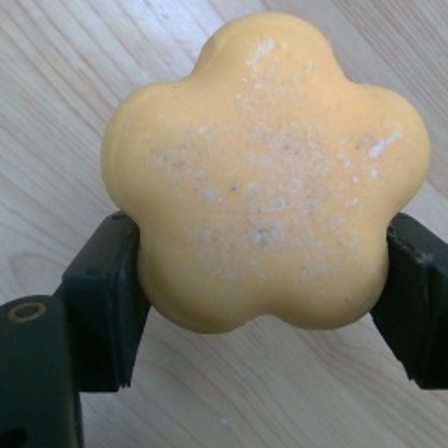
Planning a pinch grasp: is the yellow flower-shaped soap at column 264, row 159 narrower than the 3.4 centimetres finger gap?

no

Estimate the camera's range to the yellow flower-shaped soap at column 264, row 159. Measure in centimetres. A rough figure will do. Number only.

7

